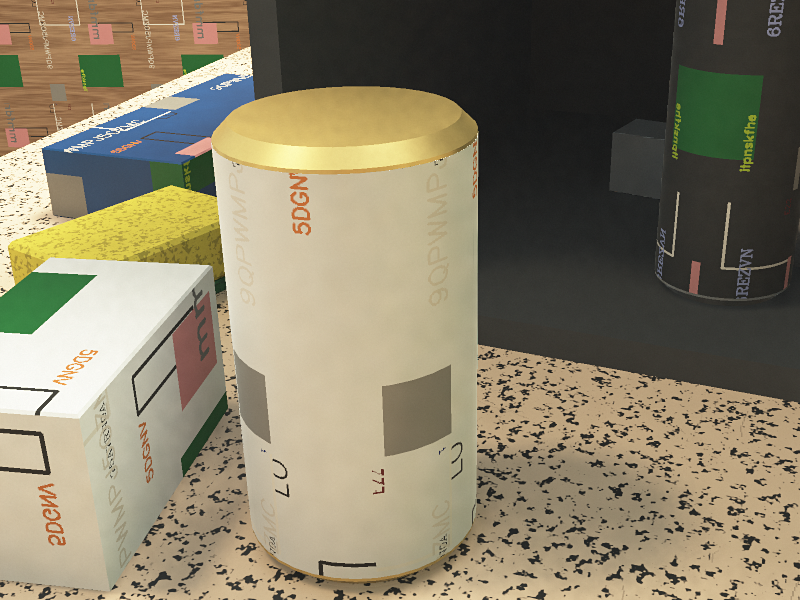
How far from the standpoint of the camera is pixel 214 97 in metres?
0.632

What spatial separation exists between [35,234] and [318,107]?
0.735ft

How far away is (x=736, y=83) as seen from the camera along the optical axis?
0.367 meters

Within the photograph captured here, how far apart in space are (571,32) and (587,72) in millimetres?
27

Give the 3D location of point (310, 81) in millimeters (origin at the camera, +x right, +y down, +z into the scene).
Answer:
(-36, -88, 419)

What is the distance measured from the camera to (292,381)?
0.256 meters

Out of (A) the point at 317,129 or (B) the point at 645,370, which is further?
(B) the point at 645,370

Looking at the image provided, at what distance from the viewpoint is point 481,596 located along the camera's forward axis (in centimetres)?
27.7

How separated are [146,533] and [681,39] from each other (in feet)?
0.823

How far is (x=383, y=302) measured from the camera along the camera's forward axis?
245 millimetres

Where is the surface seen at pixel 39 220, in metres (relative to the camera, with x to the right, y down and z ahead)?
(-0.191, -0.042, 0.553)

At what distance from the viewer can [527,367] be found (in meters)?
0.391

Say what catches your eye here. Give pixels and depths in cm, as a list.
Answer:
- can (354, 324): 24.6 cm

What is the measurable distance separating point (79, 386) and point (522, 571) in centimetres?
12.9

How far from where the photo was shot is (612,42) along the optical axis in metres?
0.647

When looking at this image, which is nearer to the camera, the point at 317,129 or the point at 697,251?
the point at 317,129

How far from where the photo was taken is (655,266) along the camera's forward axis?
42.5 cm

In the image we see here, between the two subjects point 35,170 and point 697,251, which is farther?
point 35,170
